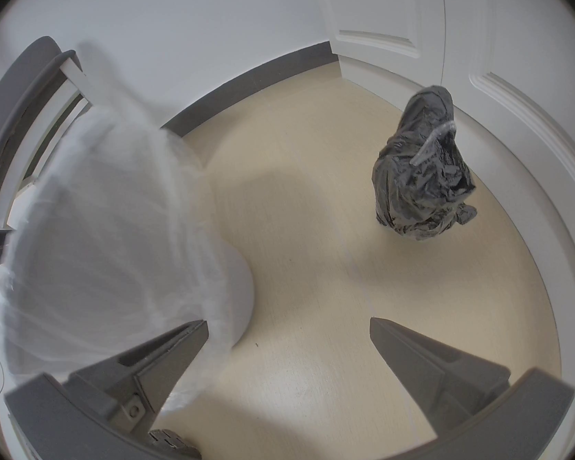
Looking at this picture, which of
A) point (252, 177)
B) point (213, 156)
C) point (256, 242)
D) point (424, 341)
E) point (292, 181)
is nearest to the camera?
point (424, 341)

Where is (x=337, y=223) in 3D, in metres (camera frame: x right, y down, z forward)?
(0.072, -0.010, 0.250)

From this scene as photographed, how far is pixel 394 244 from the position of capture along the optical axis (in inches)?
8.29

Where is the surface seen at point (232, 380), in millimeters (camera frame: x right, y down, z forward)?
(-75, 205, 192)

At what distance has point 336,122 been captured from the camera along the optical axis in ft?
1.18

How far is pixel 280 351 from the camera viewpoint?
195mm

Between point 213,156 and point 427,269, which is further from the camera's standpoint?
point 213,156

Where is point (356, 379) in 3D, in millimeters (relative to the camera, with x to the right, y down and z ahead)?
(78, 166, 154)

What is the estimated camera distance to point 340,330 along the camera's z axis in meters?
0.19

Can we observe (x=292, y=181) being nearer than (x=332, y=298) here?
No

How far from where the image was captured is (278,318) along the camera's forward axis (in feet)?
0.71

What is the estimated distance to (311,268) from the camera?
0.23m

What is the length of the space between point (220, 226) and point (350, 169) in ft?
0.84

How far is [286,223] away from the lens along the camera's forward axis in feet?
0.91

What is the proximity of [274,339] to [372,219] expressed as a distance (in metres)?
0.21

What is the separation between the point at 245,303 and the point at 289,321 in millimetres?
68

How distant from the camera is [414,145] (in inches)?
4.13

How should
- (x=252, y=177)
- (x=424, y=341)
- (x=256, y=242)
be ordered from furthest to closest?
(x=252, y=177), (x=256, y=242), (x=424, y=341)

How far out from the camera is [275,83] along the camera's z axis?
59.9cm

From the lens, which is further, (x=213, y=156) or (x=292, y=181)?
(x=213, y=156)

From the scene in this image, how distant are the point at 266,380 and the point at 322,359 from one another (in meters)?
0.08

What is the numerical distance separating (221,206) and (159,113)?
24.01 inches

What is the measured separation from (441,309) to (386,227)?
125 millimetres
